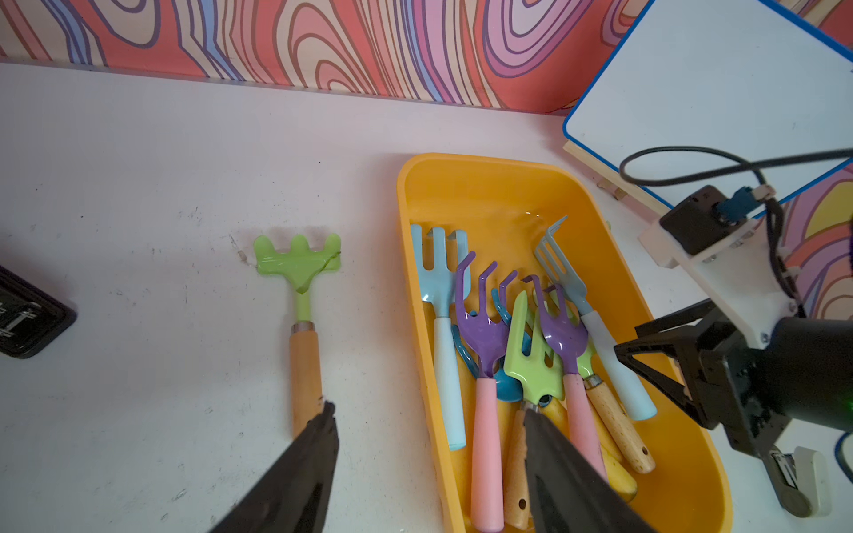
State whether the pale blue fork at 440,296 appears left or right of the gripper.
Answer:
Right, no doubt.
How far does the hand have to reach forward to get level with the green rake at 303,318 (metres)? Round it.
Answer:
Close to 0.15 metres.
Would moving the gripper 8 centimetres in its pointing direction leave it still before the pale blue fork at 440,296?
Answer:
yes
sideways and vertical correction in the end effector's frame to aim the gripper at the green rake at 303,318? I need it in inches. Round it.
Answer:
Aligning the claw with the green rake at 303,318 in the end effector's frame takes 4 inches to the left and 3 inches down.
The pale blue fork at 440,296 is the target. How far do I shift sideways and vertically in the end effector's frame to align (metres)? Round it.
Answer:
Move the gripper 0.01 metres to the right and 0.07 metres down.
